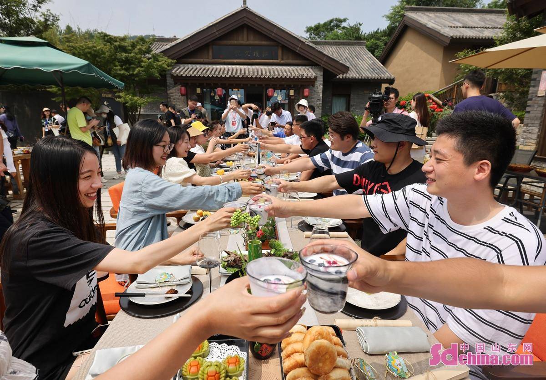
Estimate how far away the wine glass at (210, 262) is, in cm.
165.1
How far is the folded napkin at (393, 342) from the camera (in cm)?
133.6
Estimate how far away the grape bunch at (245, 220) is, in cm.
188.2
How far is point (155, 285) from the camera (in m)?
1.760
